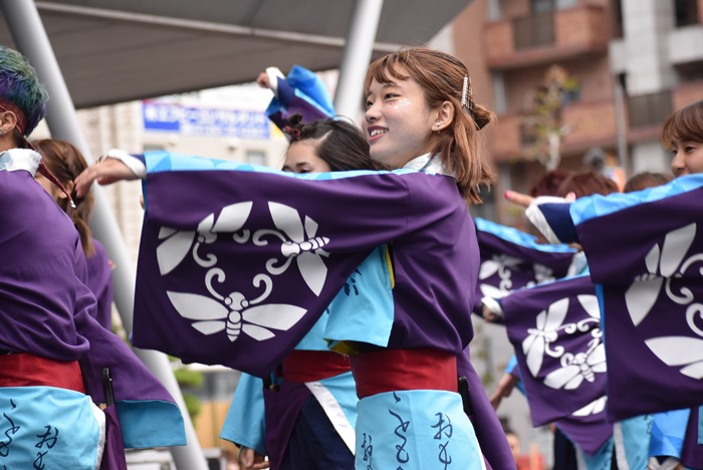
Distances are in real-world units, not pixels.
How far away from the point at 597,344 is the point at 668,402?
8.17ft

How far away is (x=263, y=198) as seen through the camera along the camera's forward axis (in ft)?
14.3

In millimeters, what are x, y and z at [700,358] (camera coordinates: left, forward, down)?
(-990, 5273, 349)

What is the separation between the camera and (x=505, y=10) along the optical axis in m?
47.0

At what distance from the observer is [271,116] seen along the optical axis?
7.71 meters

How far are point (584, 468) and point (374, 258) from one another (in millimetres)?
3643

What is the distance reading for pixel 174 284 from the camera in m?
4.52

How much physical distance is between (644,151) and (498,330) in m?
6.60

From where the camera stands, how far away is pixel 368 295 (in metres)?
4.45

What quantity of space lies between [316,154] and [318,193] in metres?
1.80

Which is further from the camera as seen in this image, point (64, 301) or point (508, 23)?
point (508, 23)

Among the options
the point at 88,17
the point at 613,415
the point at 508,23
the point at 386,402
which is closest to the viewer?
the point at 386,402

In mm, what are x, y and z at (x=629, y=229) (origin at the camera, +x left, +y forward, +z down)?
(-779, 5215, -15)

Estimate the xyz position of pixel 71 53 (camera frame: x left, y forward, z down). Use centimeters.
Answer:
(158, 1053, -103)

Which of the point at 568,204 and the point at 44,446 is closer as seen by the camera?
the point at 44,446

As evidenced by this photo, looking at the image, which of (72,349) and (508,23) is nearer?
(72,349)

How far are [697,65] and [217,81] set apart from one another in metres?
29.0

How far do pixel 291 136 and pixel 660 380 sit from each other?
172 centimetres

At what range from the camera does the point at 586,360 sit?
309 inches

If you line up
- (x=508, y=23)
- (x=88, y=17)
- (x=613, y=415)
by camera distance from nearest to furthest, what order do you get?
(x=613, y=415) → (x=88, y=17) → (x=508, y=23)

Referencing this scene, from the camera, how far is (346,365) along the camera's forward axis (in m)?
5.64

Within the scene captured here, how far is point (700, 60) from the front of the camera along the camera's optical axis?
1542 inches

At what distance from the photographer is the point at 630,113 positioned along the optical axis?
1583 inches
